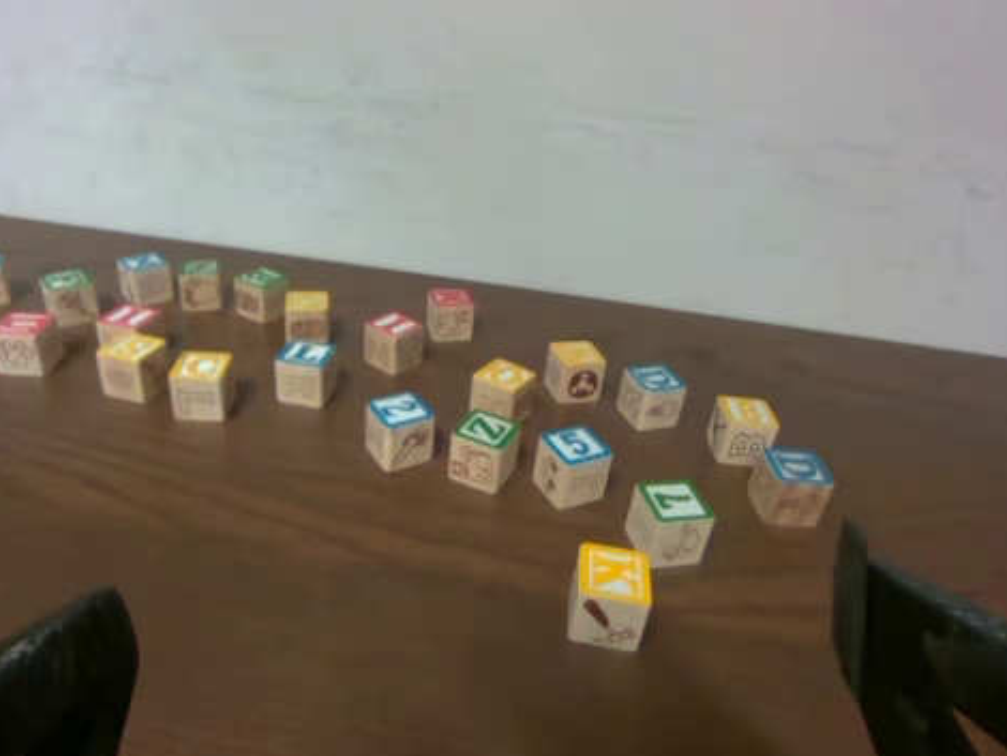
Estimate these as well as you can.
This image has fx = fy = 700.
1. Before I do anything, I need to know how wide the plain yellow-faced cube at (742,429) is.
0.040 meters
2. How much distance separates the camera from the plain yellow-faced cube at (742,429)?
0.409 meters
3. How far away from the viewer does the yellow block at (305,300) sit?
0.494 meters
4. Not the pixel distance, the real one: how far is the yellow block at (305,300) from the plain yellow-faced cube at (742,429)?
0.302 meters
